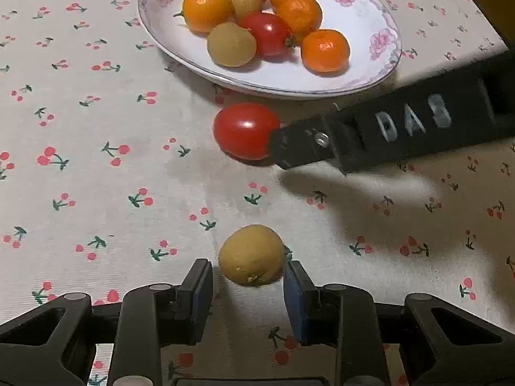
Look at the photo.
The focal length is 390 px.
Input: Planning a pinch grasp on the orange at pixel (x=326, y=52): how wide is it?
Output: 1.3 inches, roughly.
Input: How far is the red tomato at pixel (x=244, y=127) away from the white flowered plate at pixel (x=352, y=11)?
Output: approx 6.7 inches
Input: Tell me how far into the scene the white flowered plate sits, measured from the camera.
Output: The depth is 11.6 inches.
